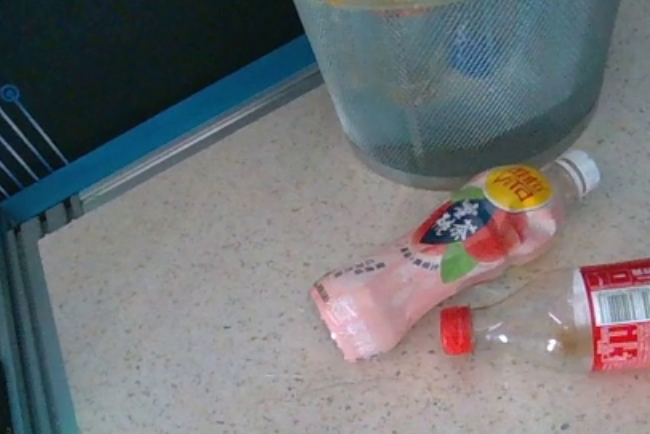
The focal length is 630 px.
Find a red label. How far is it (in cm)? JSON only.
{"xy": [636, 309], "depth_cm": 33.7}
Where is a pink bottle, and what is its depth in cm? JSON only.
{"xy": [501, 221], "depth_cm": 38.9}
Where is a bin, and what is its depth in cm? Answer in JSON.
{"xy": [461, 61], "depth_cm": 38.0}
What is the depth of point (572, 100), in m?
0.440
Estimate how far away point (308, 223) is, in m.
0.517
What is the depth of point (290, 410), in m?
0.431
